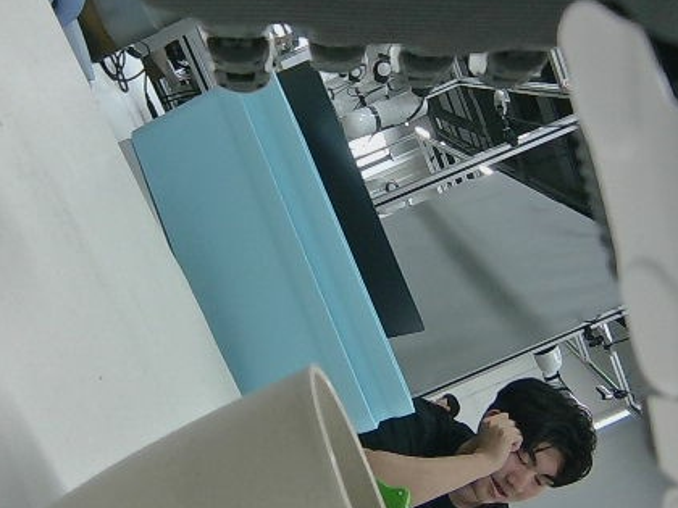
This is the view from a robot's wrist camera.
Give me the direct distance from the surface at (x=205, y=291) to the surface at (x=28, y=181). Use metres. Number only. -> 0.264
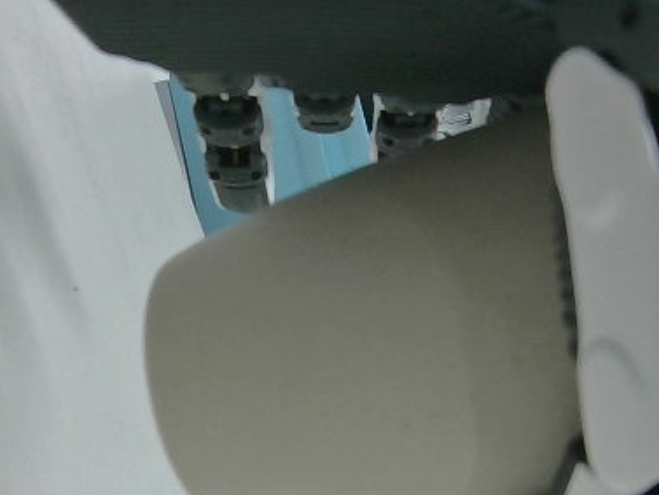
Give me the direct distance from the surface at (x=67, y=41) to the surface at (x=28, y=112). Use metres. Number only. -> 0.076
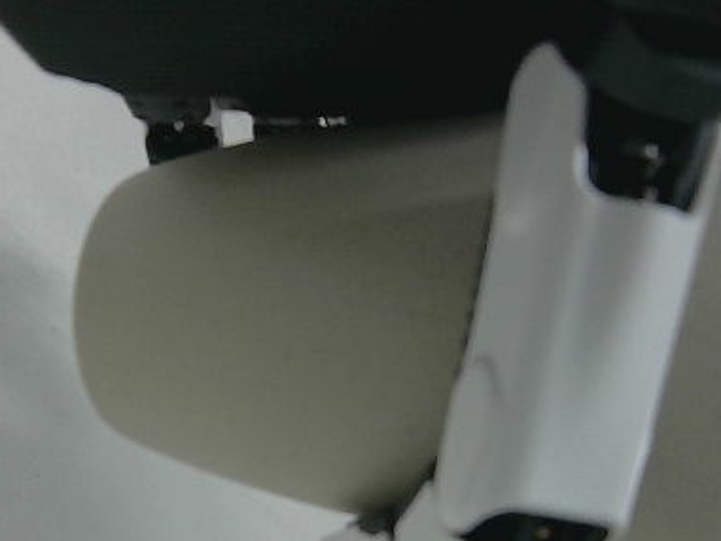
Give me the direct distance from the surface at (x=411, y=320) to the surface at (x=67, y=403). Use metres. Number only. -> 0.254
